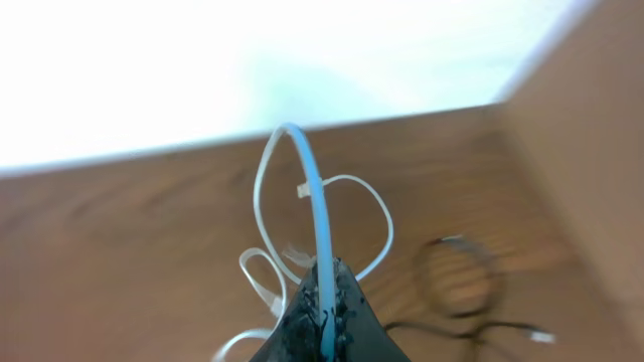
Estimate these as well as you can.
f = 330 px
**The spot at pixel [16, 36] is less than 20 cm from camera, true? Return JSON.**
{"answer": false}

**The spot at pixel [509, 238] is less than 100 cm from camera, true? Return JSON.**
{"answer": true}

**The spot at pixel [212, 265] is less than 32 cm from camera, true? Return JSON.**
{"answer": false}

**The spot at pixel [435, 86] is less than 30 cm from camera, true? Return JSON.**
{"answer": false}

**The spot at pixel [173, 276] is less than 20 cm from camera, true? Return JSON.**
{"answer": false}

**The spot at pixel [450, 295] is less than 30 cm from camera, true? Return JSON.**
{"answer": false}

